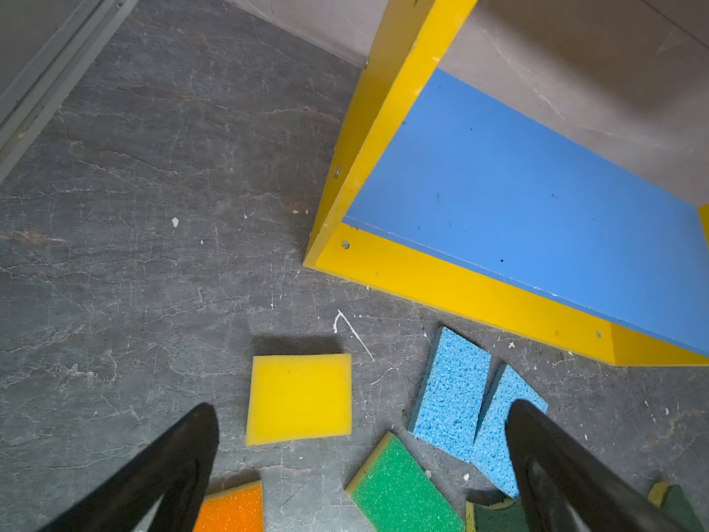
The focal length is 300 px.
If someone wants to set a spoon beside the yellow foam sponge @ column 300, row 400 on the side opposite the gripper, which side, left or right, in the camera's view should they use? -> left
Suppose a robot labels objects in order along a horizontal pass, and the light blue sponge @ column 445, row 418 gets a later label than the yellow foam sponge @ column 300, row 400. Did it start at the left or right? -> left
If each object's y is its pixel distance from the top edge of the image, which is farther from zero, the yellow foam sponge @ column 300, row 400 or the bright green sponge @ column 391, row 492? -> the bright green sponge
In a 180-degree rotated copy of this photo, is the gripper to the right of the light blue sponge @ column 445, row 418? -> yes
